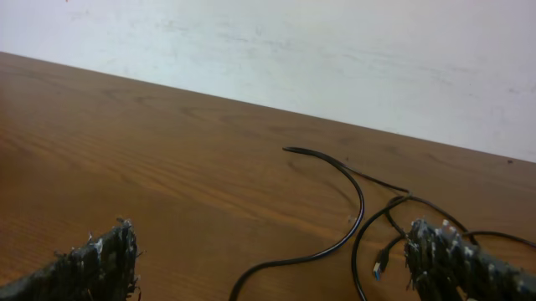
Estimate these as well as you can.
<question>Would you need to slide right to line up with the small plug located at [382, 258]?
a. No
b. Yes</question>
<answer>b</answer>
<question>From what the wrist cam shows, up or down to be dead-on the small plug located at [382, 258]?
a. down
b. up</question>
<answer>a</answer>
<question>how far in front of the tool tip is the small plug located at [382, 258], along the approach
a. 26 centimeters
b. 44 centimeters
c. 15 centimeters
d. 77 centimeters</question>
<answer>c</answer>
